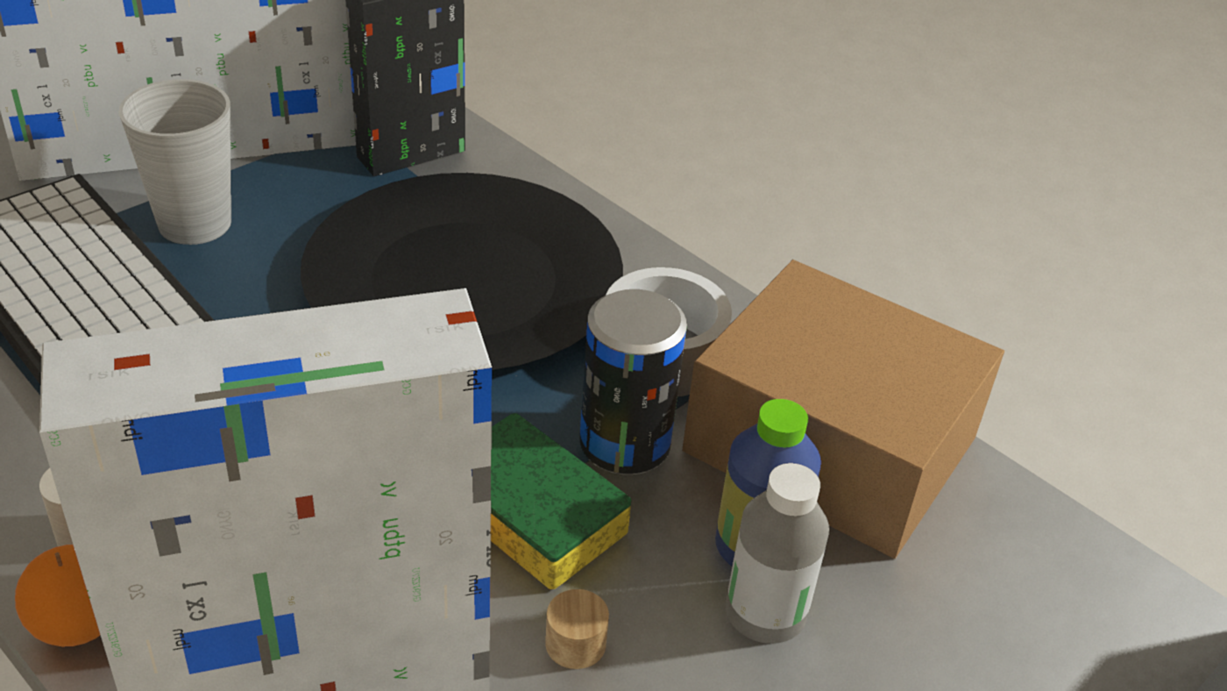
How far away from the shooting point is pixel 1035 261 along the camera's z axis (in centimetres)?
252.1

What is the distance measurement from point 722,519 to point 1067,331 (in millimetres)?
1648

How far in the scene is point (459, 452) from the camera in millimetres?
623

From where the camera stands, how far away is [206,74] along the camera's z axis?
1.16m

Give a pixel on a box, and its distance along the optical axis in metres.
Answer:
(855,395), 0.910 metres

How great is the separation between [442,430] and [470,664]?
0.18 meters

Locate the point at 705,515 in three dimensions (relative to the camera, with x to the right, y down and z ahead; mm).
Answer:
(64, 117, 939)

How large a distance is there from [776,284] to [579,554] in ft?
0.84

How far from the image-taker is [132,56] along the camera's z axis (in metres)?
1.13

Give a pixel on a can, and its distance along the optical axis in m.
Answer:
[631, 381], 0.896 m

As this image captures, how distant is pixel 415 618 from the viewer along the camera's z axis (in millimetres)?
694

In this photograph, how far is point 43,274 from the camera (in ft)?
3.47

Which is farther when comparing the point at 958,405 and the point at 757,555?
the point at 958,405

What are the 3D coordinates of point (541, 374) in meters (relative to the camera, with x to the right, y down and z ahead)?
(-0.055, 0.022, 1.033)

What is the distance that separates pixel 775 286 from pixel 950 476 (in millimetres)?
187

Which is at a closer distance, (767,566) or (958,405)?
(767,566)

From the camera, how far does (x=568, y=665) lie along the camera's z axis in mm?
835

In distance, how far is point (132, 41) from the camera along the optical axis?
1.12m

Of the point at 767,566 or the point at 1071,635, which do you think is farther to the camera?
the point at 1071,635
